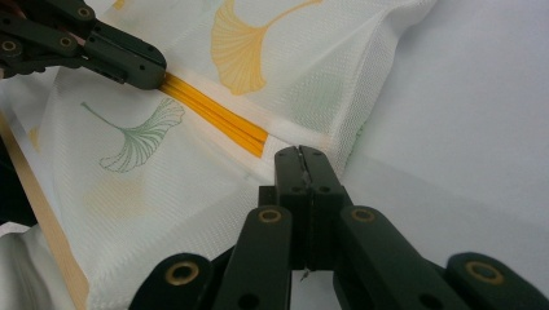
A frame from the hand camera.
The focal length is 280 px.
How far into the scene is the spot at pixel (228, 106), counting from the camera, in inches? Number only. 5.7
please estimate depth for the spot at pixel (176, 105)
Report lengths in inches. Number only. 6.4
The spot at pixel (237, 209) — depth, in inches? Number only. 4.2
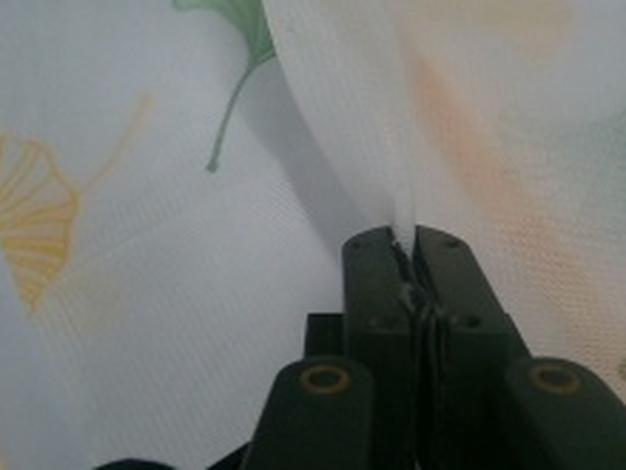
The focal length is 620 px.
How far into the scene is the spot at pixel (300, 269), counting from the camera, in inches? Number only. 4.9
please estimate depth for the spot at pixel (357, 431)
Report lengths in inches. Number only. 2.4
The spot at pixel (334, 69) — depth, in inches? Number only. 4.7
